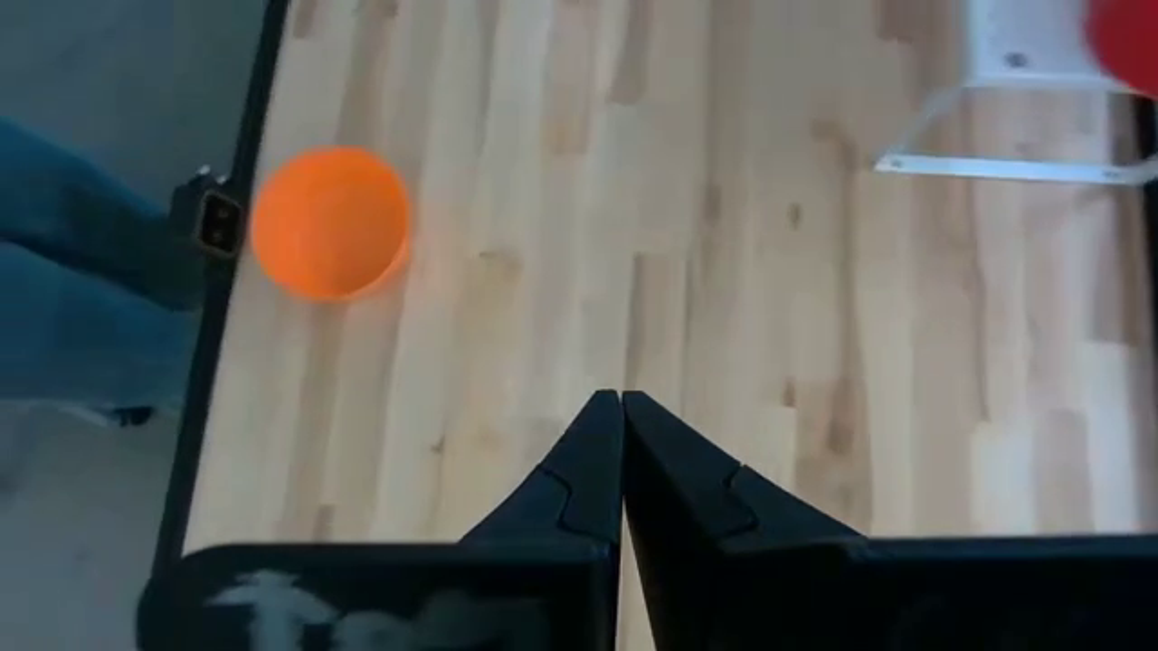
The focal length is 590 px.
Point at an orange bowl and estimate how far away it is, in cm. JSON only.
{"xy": [332, 207], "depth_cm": 47.5}
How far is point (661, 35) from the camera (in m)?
0.504
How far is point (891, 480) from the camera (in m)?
0.436
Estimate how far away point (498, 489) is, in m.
0.440
